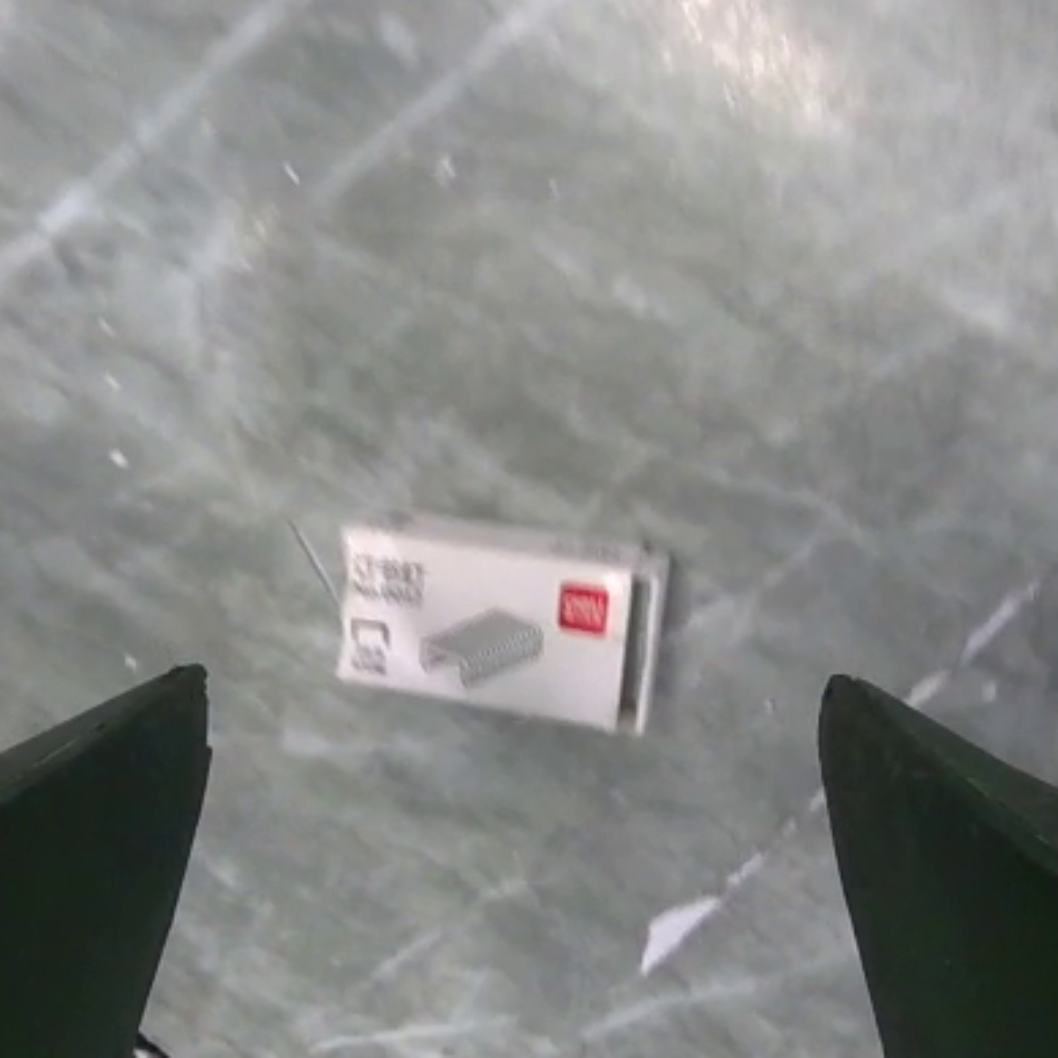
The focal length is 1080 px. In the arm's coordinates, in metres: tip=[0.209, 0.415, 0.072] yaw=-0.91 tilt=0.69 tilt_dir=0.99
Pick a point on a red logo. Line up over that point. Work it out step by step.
Red logo: at (577, 602)
Spot straight below the gripper: (577, 620)
Gap right in the image ≈ 0.000 m
Gap up in the image ≈ 0.003 m
Image right, in the arm's axes = (cos(yaw), sin(yaw)) = (cos(-0.91), sin(-0.91)) = (0.614, -0.790)
Image up, in the arm's axes = (-sin(yaw), cos(yaw)) = (0.790, 0.614)
Move = gap right * image right + gap up * image up = 0.000 * (0.614, -0.790) + 0.003 * (0.790, 0.614) = (0.002, 0.002) m
Target = tip + move = (0.209, 0.415) + (0.002, 0.002) = (0.211, 0.417) m
Distance to move = sqrt(0.002^2 + 0.002^2) = 0.003 m
Lined up already (within 0.02 m)? 0.003 < 0.02, so yes
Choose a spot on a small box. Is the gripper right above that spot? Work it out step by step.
Small box: at (488, 616)
Spot straight below the gripper: (577, 620)
Gap right in the image ≈ -0.017 m
Gap up in the image ≈ -0.001 m
Image right, in the arm's axes = (cos(yaw), sin(yaw)) = (cos(-0.91), sin(-0.91)) = (0.614, -0.790)
Image up, in the arm's axes = (-sin(yaw), cos(yaw)) = (0.790, 0.614)
Move = gap right * image right + gap up * image up = -0.017 * (0.614, -0.790) + (-0.001) * (0.790, 0.614) = (-0.011, 0.013) m
Target = tip + move = (0.209, 0.415) + (-0.011, 0.013) = (0.198, 0.428) m
Distance to move = sqrt((-0.011)^2 + 0.013^2) = 0.017 m
Lined up (within 0.02 m)? 0.017 < 0.02, so yes
